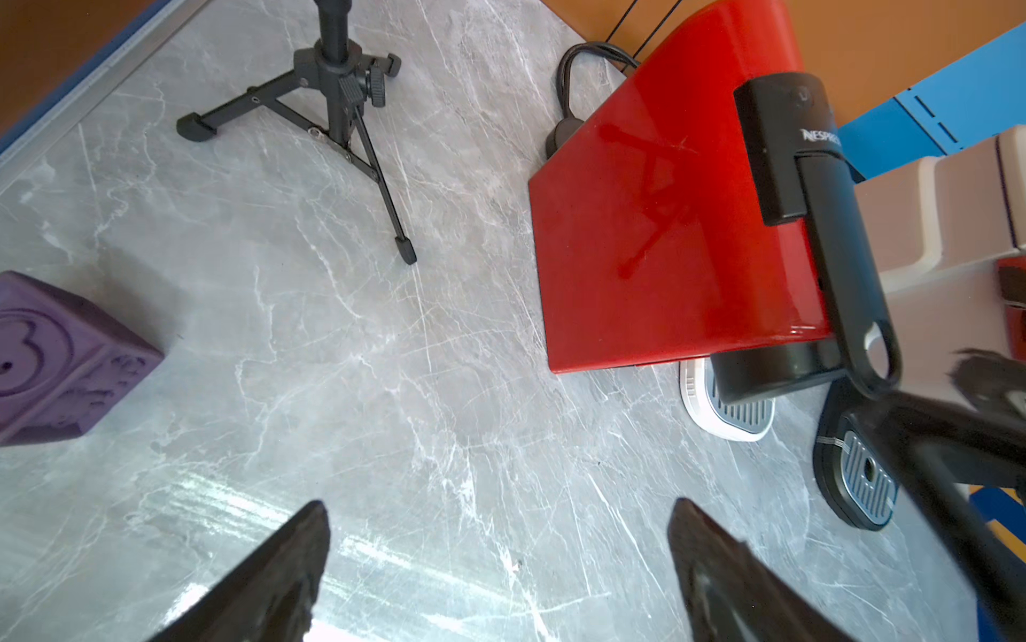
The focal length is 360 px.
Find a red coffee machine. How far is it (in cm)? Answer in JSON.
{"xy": [703, 246], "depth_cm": 19.4}
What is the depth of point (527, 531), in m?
0.28
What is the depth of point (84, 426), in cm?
19.7
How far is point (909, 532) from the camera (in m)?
0.47
